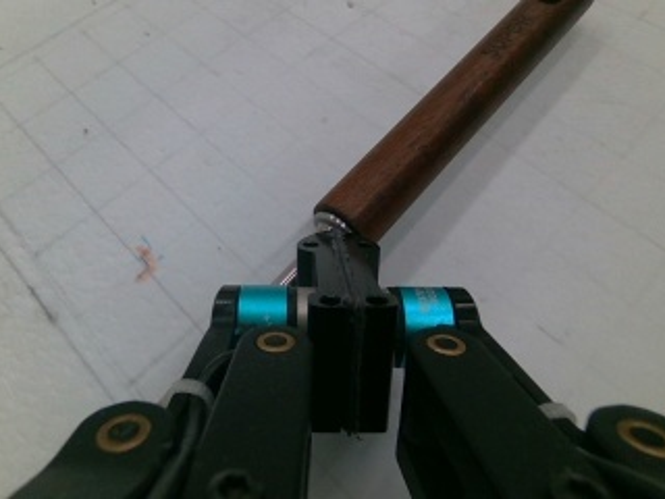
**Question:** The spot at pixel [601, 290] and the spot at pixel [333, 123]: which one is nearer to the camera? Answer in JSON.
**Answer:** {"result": "spot at pixel [601, 290]"}

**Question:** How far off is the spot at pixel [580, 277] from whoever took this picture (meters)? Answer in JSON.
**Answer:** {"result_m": 0.119}

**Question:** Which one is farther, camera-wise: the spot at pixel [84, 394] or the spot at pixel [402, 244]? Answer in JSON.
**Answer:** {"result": "spot at pixel [402, 244]"}

